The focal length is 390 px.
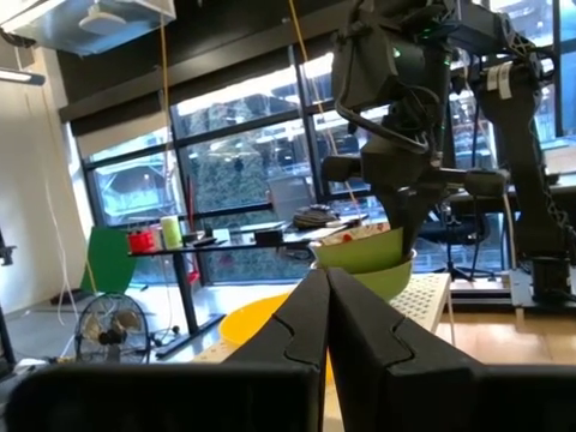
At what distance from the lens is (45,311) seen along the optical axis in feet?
13.086

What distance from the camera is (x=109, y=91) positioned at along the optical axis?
408.3cm

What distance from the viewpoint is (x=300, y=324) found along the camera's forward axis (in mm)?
70

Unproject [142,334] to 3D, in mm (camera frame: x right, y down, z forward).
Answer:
(-983, 797, 2606)

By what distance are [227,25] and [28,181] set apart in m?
2.630

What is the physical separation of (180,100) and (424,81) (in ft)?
12.631

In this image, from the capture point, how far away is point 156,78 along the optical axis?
3.794m

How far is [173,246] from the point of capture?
2550 millimetres

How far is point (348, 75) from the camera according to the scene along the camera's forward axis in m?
0.336

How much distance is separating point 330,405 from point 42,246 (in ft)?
15.277

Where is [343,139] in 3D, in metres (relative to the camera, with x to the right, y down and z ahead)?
(0.476, -0.650, 3.319)

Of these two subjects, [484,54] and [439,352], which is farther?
[484,54]

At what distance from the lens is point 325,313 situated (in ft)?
0.249

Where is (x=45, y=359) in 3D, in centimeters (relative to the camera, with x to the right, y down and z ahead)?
(-174.4, 102.9, 276.0)

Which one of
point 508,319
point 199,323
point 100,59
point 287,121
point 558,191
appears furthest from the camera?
point 100,59

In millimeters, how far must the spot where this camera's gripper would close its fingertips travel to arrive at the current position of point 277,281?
3397

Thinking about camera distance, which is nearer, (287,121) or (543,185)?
(543,185)

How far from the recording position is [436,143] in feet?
1.202

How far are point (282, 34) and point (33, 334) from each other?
3.317 meters

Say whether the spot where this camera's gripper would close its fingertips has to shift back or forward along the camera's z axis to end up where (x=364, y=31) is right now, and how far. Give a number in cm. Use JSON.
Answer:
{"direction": "forward", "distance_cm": 22.1}

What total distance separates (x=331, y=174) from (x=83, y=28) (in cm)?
373.5

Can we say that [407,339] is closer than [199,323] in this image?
Yes

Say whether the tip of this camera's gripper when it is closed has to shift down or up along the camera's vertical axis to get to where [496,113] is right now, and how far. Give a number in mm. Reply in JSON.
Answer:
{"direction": "up", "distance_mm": 167}

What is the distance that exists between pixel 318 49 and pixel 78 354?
291.0cm

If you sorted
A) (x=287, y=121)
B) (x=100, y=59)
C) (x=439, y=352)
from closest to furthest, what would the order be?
(x=439, y=352) → (x=287, y=121) → (x=100, y=59)

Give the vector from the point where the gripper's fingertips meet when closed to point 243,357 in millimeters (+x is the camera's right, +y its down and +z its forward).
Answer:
(-18, 2, -50)

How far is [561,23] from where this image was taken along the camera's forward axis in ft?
8.408
